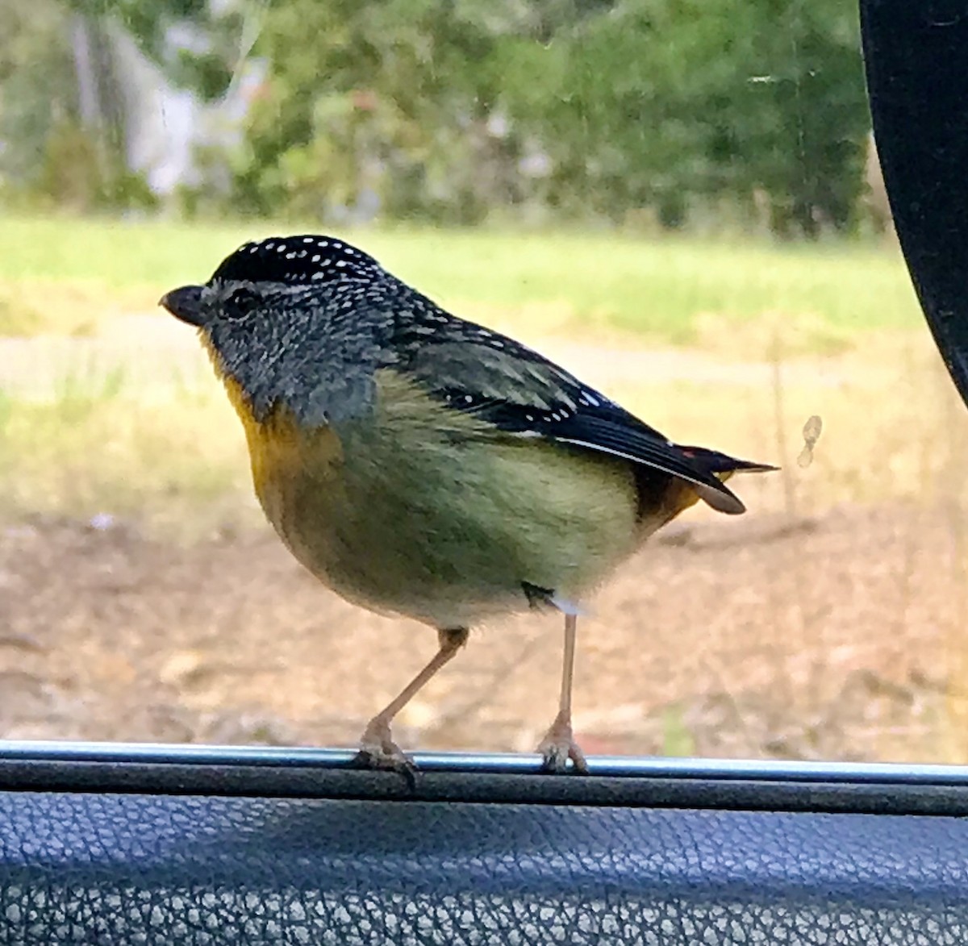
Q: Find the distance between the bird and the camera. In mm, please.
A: Roughly 286 mm.
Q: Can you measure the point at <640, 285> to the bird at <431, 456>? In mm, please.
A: Roughly 49 mm.
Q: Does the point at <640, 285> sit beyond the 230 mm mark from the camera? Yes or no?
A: Yes.
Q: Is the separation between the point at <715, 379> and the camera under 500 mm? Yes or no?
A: Yes.
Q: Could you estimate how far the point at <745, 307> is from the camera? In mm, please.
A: Roughly 320 mm.
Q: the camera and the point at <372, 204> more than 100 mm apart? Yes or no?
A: Yes.
